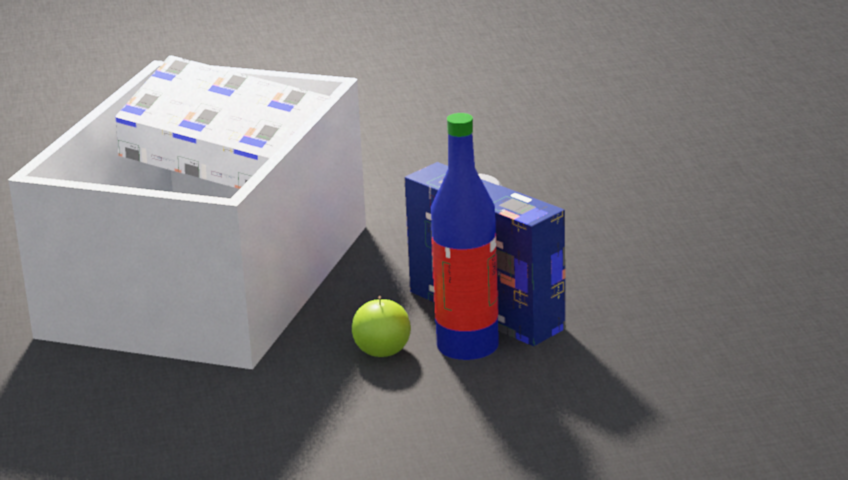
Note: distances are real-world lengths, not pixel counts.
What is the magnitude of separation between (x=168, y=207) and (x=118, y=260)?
110 mm

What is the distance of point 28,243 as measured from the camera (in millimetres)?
2289

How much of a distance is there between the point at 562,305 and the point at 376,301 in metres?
0.230

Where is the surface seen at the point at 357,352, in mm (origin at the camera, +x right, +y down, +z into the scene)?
(-81, 138, 2290)

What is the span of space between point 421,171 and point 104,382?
473 mm

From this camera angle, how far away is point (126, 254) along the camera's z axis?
7.376 ft

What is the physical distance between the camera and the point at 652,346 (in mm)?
2274

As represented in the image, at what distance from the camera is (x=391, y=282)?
244.9 cm

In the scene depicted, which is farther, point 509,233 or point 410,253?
point 410,253

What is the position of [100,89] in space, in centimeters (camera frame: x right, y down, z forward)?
(-53.5, -24.9, 309.8)

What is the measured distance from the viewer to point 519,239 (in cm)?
223.4

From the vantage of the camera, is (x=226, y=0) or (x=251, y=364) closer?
(x=251, y=364)

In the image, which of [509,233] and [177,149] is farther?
[177,149]

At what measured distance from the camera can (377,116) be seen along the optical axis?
2948 millimetres

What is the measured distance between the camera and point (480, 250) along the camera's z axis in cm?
220.2

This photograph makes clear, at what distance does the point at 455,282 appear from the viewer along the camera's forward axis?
87.31 inches

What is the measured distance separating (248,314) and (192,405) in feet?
0.420
